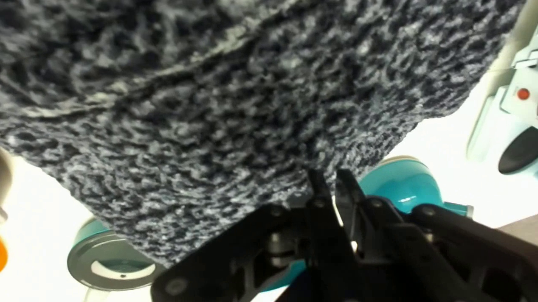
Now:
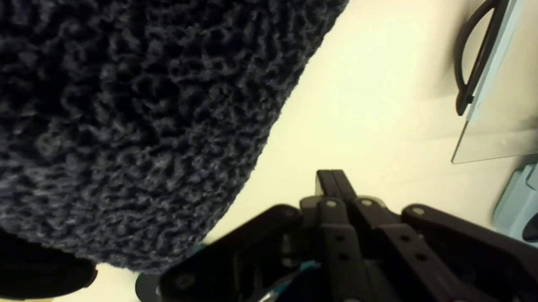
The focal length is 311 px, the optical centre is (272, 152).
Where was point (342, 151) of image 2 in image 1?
hidden
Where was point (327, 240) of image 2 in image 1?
on the gripper
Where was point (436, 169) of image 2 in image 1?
hidden
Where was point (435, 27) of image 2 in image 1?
out of view
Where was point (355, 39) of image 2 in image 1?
out of view
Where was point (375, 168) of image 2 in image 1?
hidden
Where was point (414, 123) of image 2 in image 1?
hidden
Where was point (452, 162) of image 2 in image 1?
hidden
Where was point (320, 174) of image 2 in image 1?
moved
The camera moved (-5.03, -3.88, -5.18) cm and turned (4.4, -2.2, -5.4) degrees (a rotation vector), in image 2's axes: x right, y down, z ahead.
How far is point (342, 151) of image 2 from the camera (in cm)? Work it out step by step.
Match in image 1: hidden, so can't triangulate
Depth ≈ 36.8 cm
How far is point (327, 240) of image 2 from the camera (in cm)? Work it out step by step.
Match in image 1: it moves with the camera, so can't triangulate
Depth ≈ 9.7 cm
